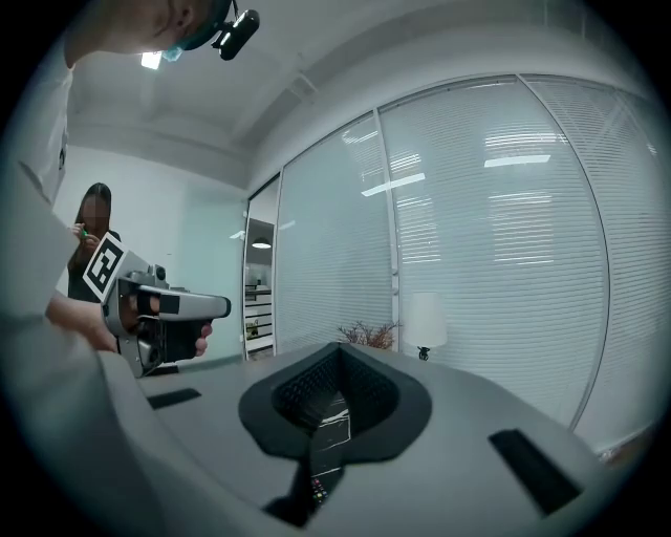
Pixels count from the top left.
Of the two, the spot at x=215, y=232 and the spot at x=281, y=304, the farther is the spot at x=215, y=232.
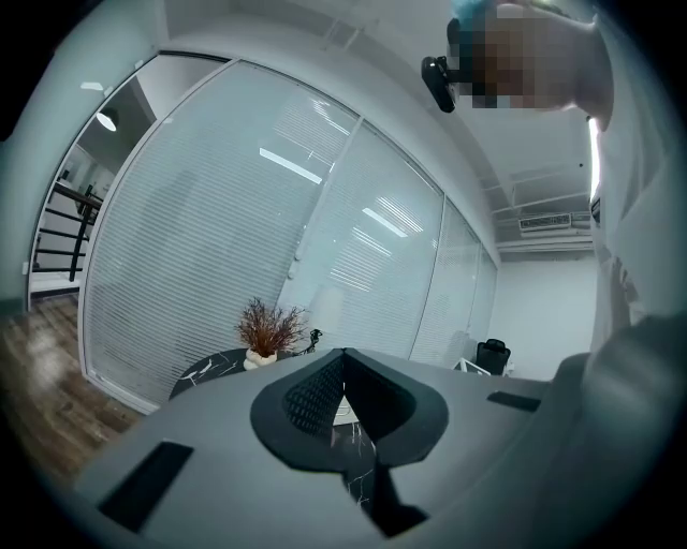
Of the two, the spot at x=378, y=233 and the spot at x=319, y=346, the farther is the spot at x=378, y=233.
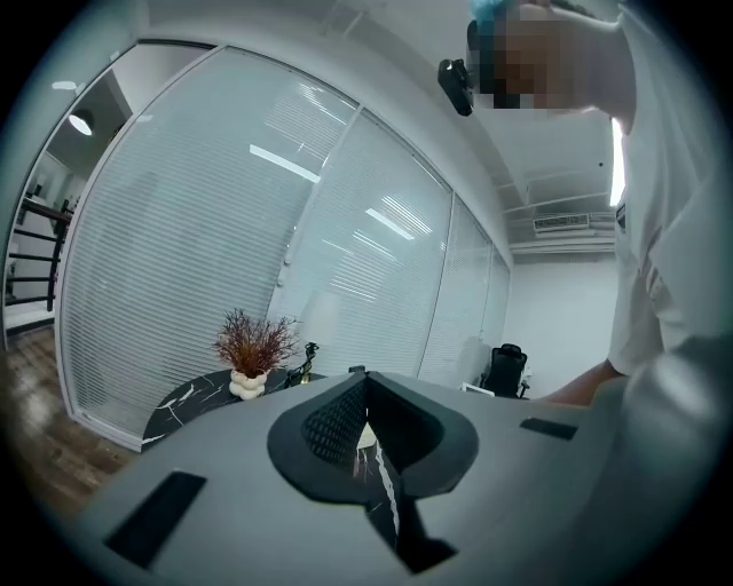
Of the two, the spot at x=503, y=390 and the spot at x=276, y=236, the farther is the spot at x=503, y=390.
